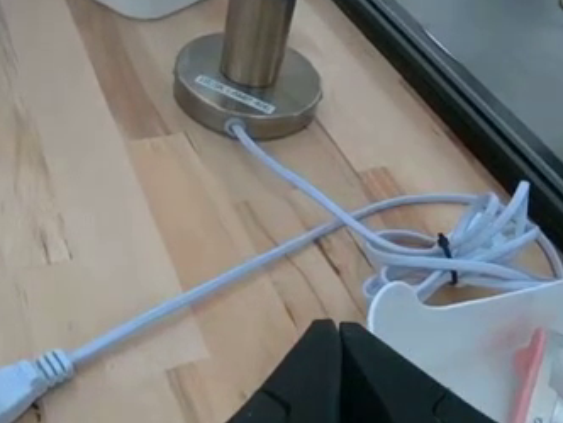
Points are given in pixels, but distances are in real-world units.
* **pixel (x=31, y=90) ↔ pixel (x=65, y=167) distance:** 72 mm.
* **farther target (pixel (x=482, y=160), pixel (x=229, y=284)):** Pixel (x=482, y=160).
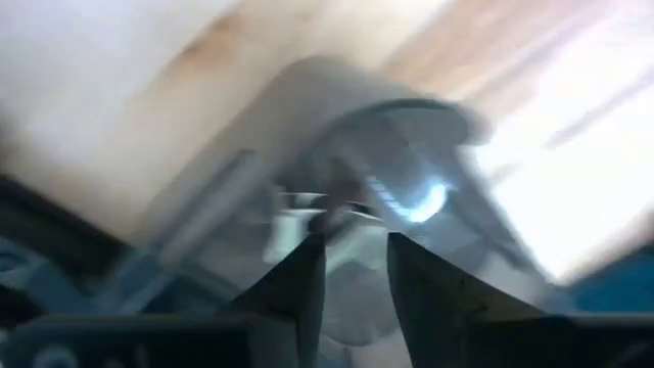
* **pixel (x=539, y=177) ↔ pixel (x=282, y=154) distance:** 142 mm.
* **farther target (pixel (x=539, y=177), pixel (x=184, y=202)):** Pixel (x=539, y=177).
